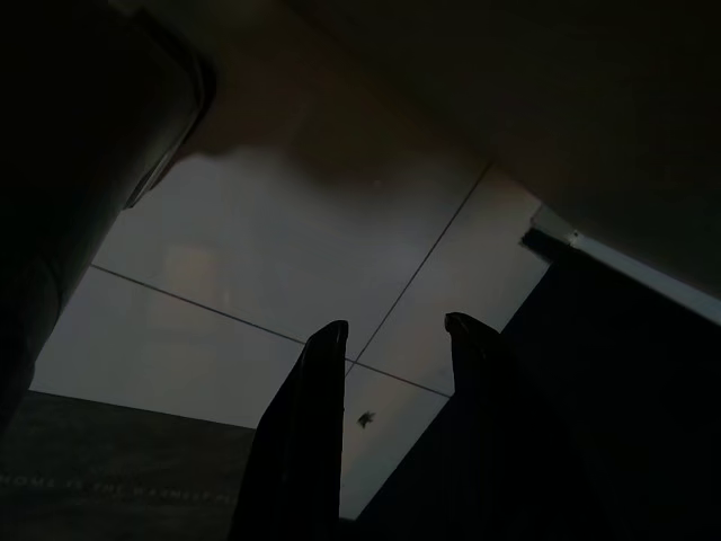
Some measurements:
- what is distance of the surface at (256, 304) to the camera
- About 72.5 centimeters
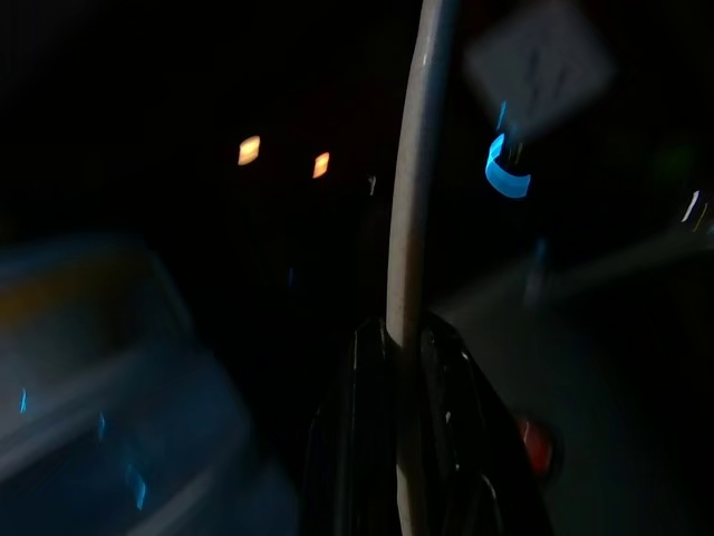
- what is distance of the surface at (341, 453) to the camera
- About 6.8 centimeters
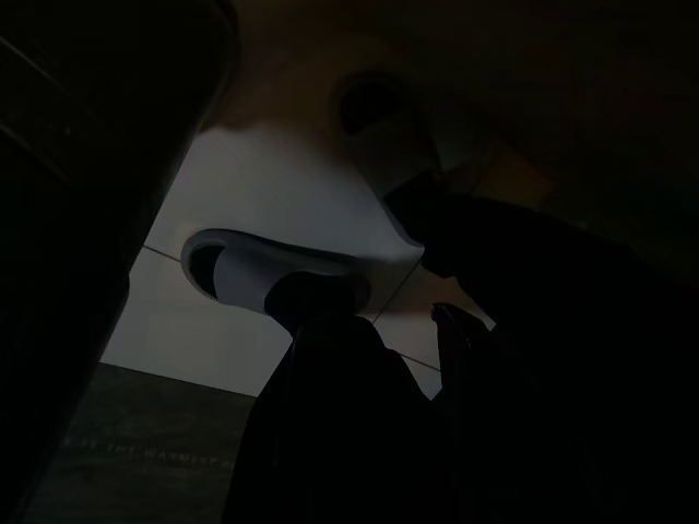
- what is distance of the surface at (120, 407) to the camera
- About 73.1 centimeters
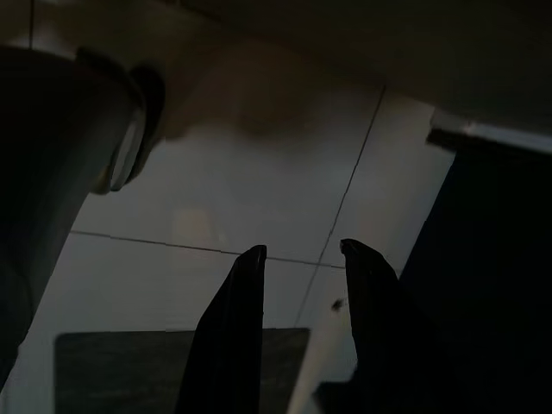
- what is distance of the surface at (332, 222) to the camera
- About 78.0 centimeters
